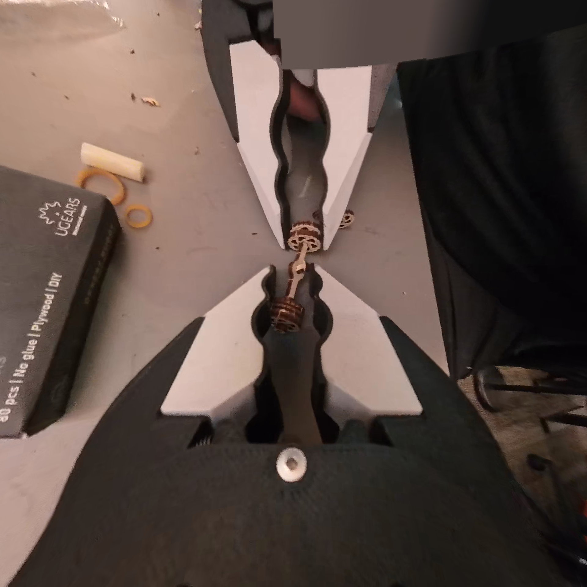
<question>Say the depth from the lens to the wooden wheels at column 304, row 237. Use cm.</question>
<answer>About 15.0 cm.</answer>
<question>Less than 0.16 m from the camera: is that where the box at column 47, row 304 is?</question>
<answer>yes</answer>
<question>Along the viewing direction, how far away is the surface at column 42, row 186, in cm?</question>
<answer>Depth: 9.6 cm.</answer>
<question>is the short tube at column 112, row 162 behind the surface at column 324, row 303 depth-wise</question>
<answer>yes</answer>
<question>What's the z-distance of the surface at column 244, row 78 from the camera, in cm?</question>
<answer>The surface at column 244, row 78 sits about 12.2 cm away.</answer>
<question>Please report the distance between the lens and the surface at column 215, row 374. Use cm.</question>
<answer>Maybe 7.2 cm.</answer>
